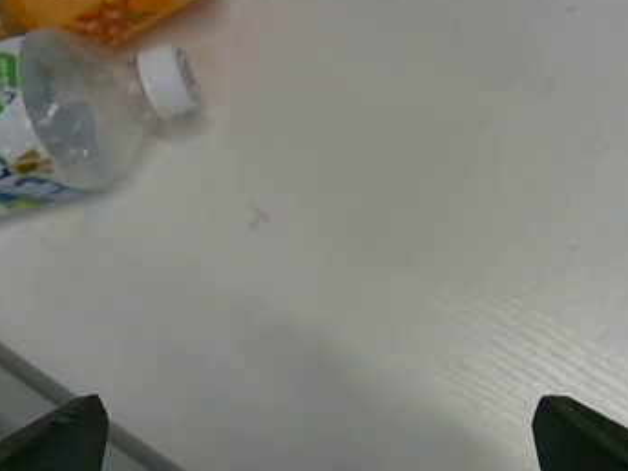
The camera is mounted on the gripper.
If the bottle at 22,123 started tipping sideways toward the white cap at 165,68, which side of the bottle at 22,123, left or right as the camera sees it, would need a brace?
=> right
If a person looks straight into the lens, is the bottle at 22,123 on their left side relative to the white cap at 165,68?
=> no
